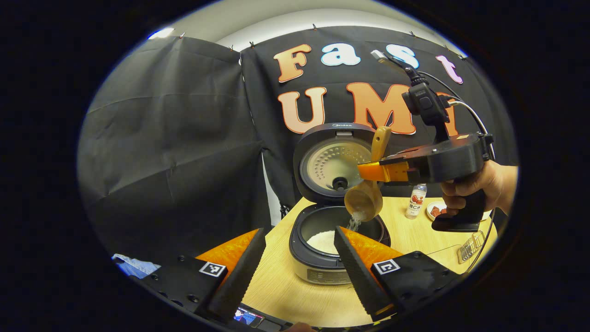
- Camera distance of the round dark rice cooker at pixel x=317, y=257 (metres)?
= 0.230
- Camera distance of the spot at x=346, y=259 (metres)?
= 0.095
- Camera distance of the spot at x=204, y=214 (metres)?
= 0.622
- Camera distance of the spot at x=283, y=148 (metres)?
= 1.015
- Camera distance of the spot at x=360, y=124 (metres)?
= 0.271
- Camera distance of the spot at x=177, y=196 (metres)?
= 0.482
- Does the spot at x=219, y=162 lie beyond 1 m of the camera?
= Nope.
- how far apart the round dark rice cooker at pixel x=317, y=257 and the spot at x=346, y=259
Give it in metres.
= 0.174
